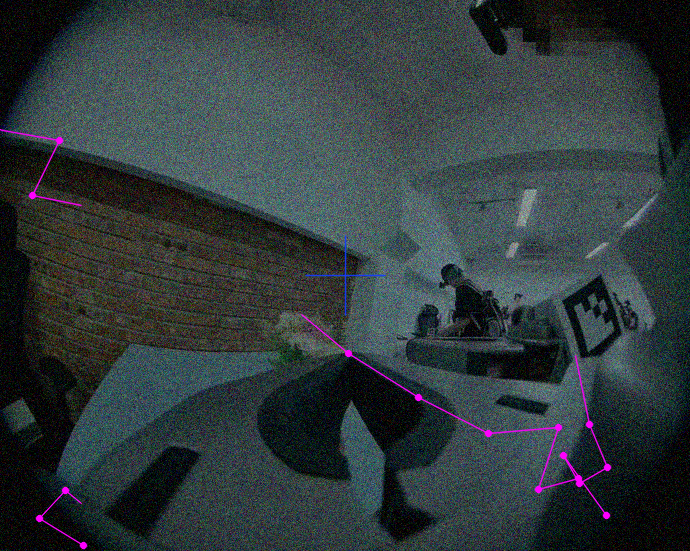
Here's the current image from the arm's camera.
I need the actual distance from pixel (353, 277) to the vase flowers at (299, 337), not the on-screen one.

0.93 meters

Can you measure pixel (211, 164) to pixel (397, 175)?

1.23 meters

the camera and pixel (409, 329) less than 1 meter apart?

no

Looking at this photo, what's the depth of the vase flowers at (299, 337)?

0.33 meters

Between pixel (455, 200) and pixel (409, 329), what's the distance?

2.40 meters

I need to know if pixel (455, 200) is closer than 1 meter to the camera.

no

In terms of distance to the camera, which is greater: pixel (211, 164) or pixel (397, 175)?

pixel (397, 175)

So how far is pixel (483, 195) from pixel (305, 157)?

2.98 meters

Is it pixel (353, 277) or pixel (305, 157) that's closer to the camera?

pixel (305, 157)

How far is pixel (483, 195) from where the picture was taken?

2.14 meters

